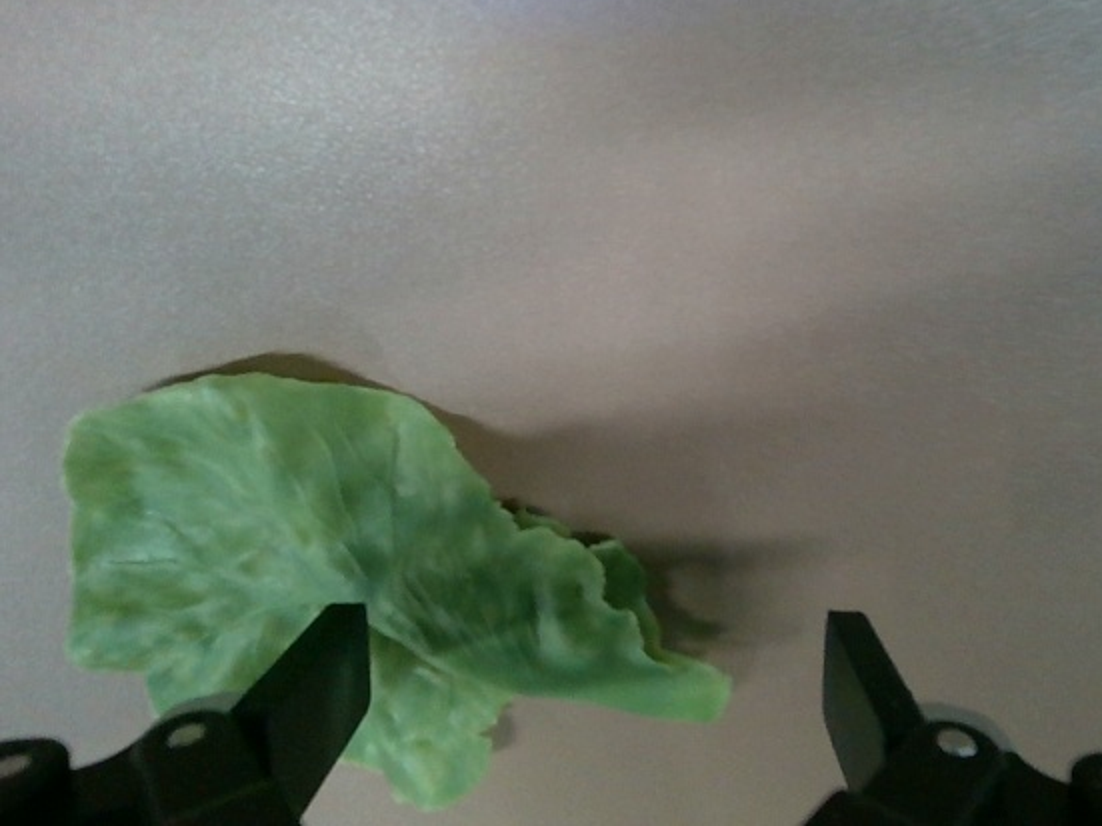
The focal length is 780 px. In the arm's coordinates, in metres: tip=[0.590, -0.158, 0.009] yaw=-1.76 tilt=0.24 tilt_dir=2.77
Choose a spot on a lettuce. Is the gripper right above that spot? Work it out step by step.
Lettuce: at (303, 525)
Going straight down, the gripper lands at: (597, 647)
Error right in the image ≈ -0.061 m
Error up in the image ≈ 0.027 m
Image right, in the arm's axes = (cos(yaw), sin(yaw)) = (cos(-1.76), sin(-1.76)) = (-0.188, -0.982)
Image up, in the arm's axes = (-sin(yaw), cos(yaw)) = (0.982, -0.188)
Move = error right * image right + error up * image up = -0.061 * (-0.188, -0.982) + 0.027 * (0.982, -0.188) = (0.038, 0.055) m
Goal = tip + move = (0.590, -0.158) + (0.038, 0.055) = (0.628, -0.103) m
Distance to move = sqrt(0.038^2 + 0.055^2) = 0.067 m
Lined up (within 0.02 m)? 0.067 >= 0.02, so no
